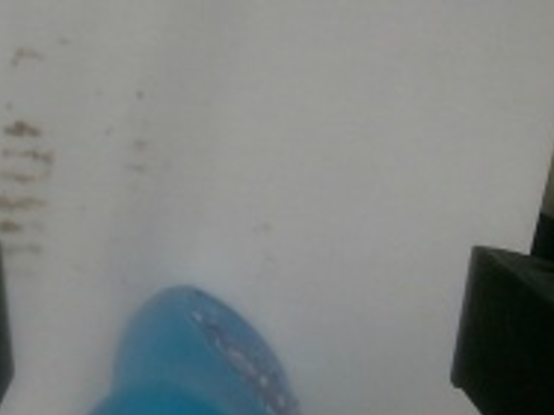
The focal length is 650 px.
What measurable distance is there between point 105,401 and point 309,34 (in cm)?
19.7

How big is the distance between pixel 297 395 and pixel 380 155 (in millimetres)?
118

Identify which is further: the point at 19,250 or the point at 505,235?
the point at 505,235

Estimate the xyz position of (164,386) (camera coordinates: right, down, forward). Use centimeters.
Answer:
(-2.9, 4.5, 15.8)

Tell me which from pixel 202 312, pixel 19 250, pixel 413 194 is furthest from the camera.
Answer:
pixel 413 194

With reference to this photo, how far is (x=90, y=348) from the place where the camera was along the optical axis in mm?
292

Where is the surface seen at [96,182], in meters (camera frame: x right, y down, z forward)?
(-0.083, -0.012, 0.289)

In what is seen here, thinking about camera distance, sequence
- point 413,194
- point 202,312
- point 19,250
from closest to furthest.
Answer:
point 202,312 < point 19,250 < point 413,194

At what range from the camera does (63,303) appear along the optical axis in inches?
11.41

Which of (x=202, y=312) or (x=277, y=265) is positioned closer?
(x=202, y=312)

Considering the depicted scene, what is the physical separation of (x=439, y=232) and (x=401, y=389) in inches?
2.98

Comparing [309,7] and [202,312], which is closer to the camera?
[202,312]

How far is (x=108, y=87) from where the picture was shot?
0.29 meters

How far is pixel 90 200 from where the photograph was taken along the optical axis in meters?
0.29

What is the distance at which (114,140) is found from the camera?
0.29 meters

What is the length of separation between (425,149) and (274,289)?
0.09 m

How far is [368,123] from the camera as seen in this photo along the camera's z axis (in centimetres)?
30.3

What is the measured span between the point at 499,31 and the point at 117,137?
17.5 cm

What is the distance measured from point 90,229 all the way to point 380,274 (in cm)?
13.6

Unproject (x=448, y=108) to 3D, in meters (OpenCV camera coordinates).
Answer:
(0.074, -0.043, 0.307)

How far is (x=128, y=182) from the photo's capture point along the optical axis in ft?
0.95

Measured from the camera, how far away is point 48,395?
11.45 inches

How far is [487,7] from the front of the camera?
0.31m
